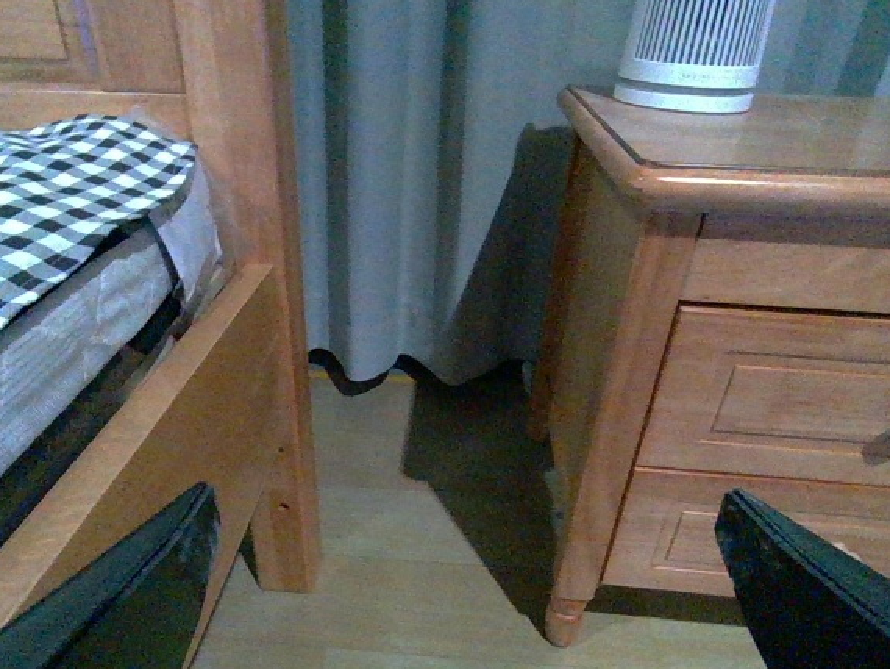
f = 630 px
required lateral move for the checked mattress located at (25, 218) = Left.
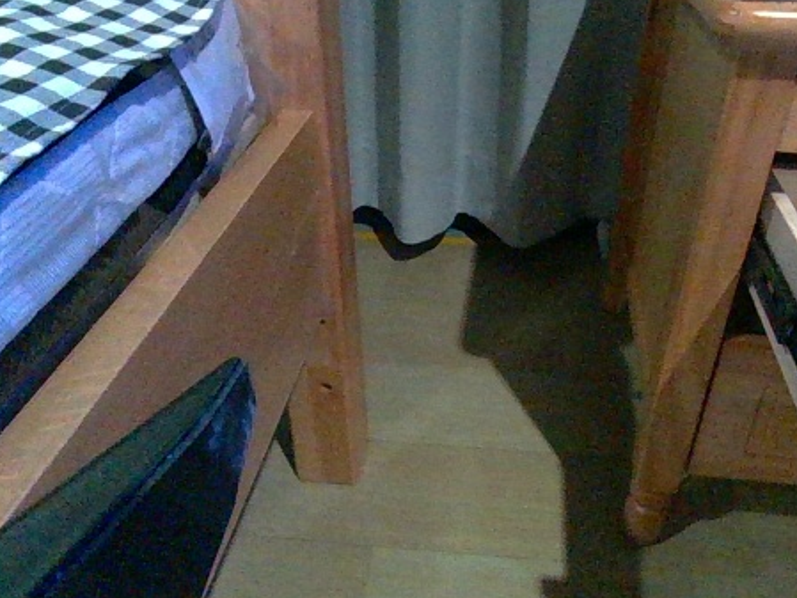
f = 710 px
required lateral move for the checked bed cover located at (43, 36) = Left.
